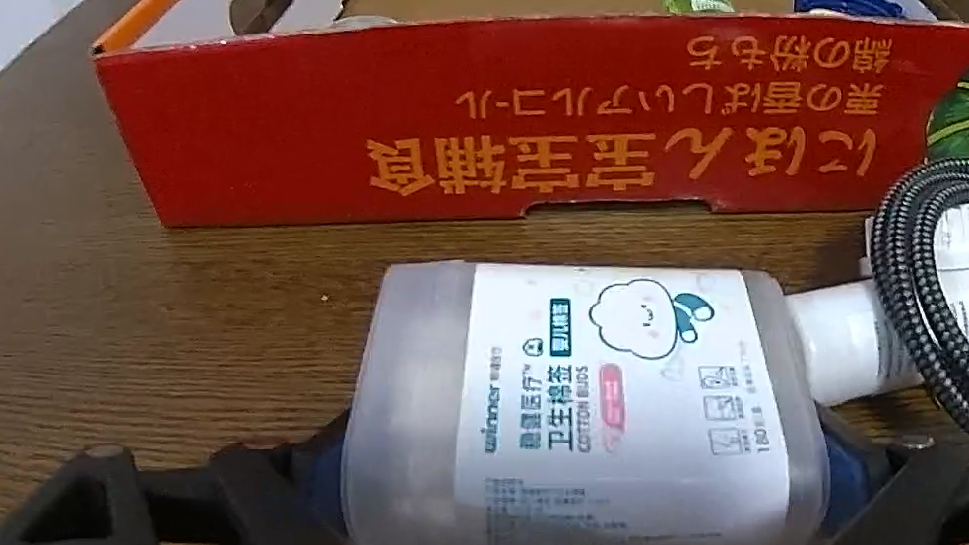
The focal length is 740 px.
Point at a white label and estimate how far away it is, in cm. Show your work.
Location: (620, 427)
Edges: (459, 424), (782, 432)
Apparent size = sqrt((782 - 459)^2 + (432 - 424)^2) = 323 px
Real size ≈ 5.4 cm
Distance from the camera = focal length * real size / apparent size = 740 * 5.4 / 323 = 12.4 cm
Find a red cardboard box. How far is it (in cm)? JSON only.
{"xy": [533, 75], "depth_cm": 19.3}
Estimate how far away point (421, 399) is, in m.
0.119
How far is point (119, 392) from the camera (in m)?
0.173
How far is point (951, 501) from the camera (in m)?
0.080
